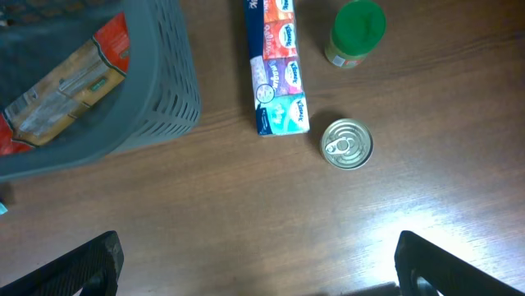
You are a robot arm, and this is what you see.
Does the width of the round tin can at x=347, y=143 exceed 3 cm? Yes
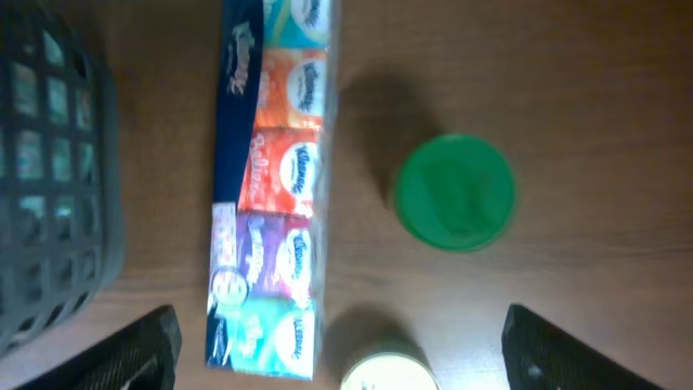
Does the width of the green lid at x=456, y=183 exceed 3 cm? Yes
